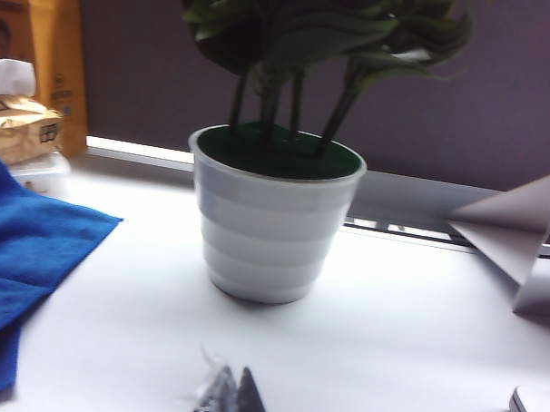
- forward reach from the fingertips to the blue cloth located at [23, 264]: 241 mm.
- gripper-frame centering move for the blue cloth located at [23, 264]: 221 mm to the left, 139 mm down.
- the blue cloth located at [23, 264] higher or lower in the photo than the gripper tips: Higher.
